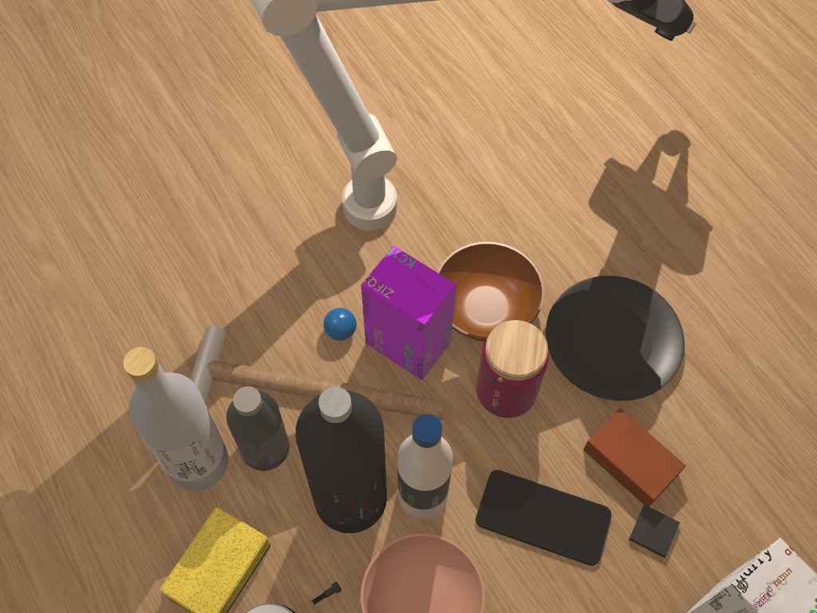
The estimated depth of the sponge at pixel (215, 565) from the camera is 1112 millimetres.
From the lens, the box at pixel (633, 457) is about 1174 millimetres away.
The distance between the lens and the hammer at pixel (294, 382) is 1226 millimetres.
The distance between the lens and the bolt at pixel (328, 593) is 1125 millimetres.
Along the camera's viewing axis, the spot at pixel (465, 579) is 1131 millimetres out.
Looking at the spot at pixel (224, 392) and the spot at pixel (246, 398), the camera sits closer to the spot at pixel (246, 398).
